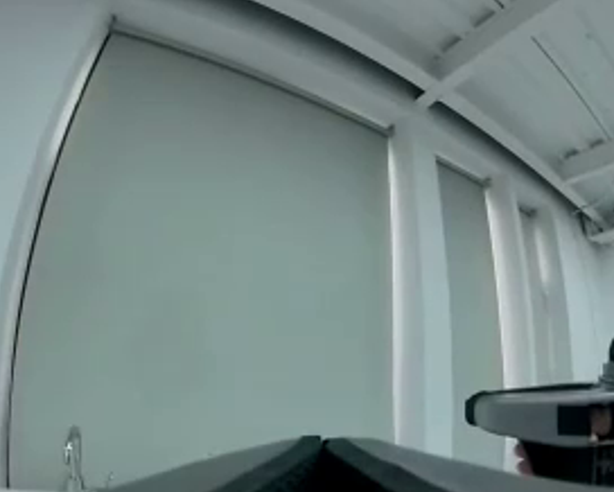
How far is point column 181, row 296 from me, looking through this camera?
116.7 cm.
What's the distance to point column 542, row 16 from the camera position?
131.7 cm.
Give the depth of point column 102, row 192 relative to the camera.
113.1 cm.
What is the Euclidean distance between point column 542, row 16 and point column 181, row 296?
208.5 cm.
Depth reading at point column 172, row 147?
132.2 cm.
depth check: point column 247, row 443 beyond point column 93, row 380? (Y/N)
Y.
